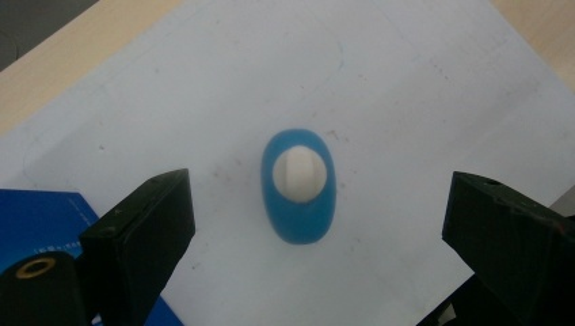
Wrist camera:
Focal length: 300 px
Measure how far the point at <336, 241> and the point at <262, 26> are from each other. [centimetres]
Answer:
29.2 centimetres.
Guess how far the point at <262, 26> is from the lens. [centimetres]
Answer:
38.6 centimetres.
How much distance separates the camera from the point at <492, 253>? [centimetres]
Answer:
7.8 centimetres.
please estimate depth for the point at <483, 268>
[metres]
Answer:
0.081 metres.
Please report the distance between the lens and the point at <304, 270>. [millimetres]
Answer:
358 millimetres.
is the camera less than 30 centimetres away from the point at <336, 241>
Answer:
No.
